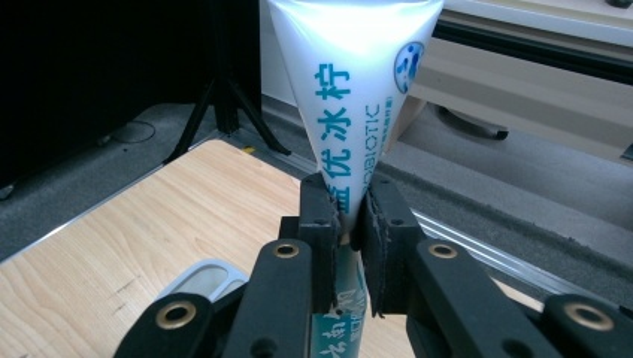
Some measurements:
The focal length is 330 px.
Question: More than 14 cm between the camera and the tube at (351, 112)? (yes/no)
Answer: no

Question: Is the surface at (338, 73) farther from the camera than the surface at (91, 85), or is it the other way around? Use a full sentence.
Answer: As for the surface at (338, 73) and the surface at (91, 85), the farther away is the surface at (91, 85).

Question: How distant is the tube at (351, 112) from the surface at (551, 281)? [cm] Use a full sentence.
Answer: A string stretched from the surface at (551, 281) to the tube at (351, 112) would measure 131.8 cm.

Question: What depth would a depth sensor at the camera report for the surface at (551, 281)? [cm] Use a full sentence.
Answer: The surface at (551, 281) is at a depth of 107.5 cm.

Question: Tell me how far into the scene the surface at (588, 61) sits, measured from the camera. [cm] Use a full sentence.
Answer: The distance from the camera to the surface at (588, 61) is 73.9 cm.

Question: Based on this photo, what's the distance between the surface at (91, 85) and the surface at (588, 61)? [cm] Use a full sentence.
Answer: The segment joining the surface at (91, 85) and the surface at (588, 61) has a length of 166.0 cm.

